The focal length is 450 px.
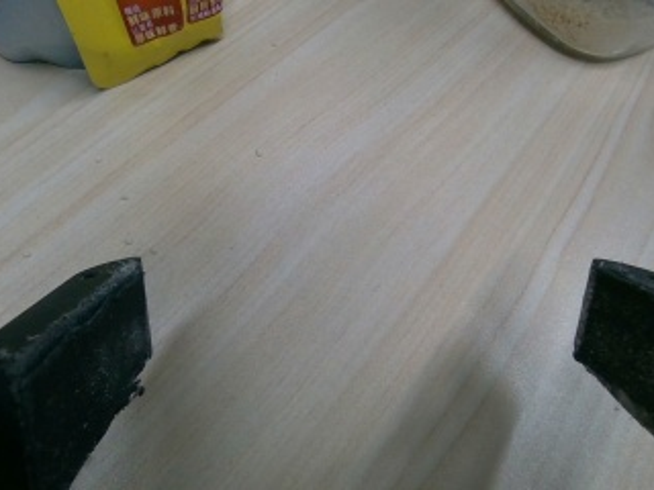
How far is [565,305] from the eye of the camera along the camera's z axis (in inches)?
4.72

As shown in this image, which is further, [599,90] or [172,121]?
[599,90]

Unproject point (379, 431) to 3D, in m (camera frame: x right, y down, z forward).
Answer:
(0.012, 0.042, 0.100)

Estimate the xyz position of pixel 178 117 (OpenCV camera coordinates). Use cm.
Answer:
(-4.5, -3.9, 13.5)

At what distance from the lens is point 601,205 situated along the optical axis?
137 millimetres

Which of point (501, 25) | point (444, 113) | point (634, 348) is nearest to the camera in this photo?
point (634, 348)

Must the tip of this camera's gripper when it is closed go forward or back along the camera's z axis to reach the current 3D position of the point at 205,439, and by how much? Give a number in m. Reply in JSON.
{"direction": "back", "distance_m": 0.017}

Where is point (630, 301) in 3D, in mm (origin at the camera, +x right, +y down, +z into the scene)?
(52, 10, 75)

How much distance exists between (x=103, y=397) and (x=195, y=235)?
2.16 inches

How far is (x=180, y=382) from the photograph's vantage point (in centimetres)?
10.1

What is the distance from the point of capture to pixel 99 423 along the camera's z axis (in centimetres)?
6.9

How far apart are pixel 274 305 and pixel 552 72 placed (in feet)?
0.441

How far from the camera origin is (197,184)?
0.125m

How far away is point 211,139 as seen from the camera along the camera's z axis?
0.133 m

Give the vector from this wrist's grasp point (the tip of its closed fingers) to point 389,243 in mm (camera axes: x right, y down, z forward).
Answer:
(9, -8, 9)

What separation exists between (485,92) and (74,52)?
13.1 cm

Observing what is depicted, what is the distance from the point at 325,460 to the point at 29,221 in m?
0.096

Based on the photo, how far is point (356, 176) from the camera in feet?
0.434

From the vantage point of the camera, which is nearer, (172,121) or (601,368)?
(601,368)

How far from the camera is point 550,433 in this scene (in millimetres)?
104

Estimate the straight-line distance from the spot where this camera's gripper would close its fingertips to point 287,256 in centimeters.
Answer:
2.0

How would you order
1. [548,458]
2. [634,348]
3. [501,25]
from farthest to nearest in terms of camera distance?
[501,25] → [548,458] → [634,348]

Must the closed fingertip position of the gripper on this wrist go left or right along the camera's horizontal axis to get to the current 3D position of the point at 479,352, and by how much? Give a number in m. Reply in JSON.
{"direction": "right", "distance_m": 0.030}

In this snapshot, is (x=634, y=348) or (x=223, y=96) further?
(x=223, y=96)

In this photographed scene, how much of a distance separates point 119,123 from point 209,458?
3.84 inches

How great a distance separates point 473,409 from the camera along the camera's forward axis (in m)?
0.105

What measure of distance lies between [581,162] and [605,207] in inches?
0.68
